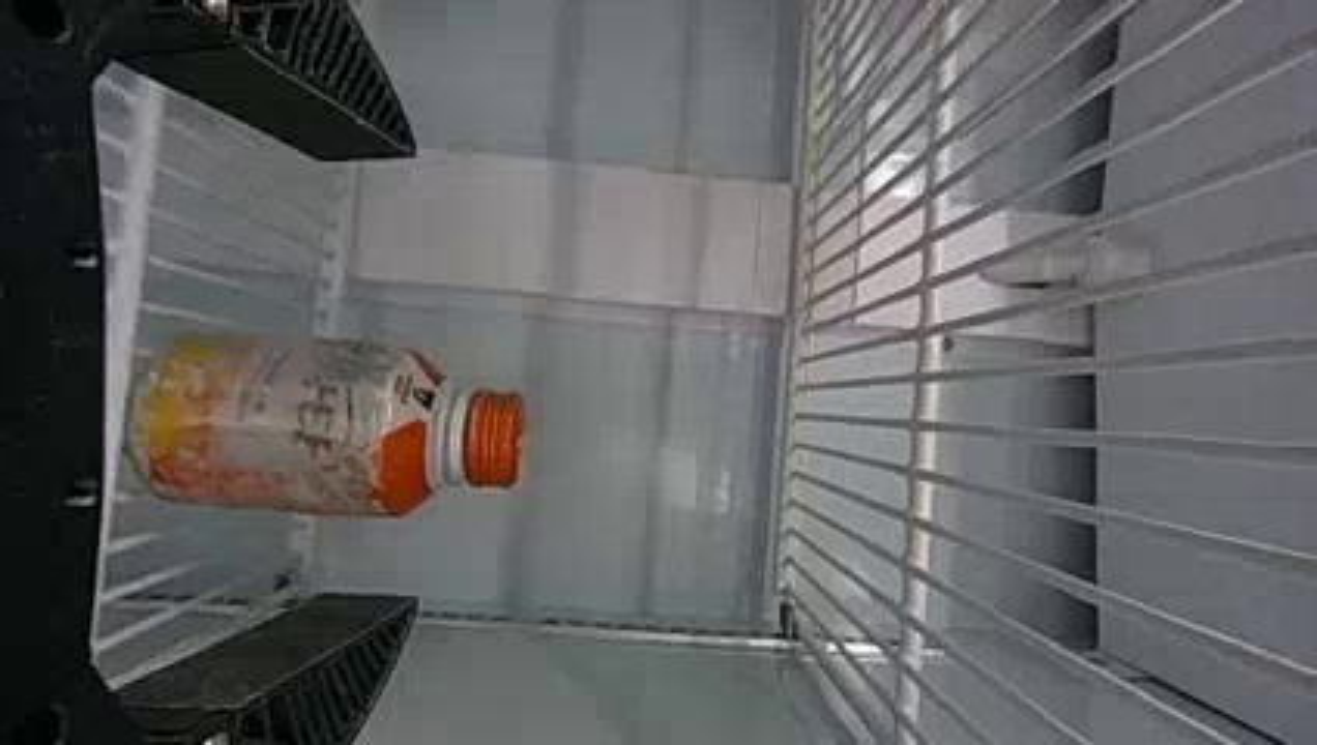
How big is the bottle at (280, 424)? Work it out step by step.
Real span ≈ 12.8 cm
Endpoints: (132, 419), (520, 433)
Span in pixels = √((520 − 132)² + (433 − 419)²) = 388 px
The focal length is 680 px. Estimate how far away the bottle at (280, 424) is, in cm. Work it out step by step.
Distance = focal length × real span ÷ span in pixels = 680 × 12.8 ÷ 388 = 22.4 cm
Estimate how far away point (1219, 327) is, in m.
0.34
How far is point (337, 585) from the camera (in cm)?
39.1
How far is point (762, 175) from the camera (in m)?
0.44
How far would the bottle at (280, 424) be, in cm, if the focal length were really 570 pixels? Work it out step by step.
Distance = focal length × real span ÷ span in pixels = 570 × 12.8 ÷ 388 = 18.8 cm
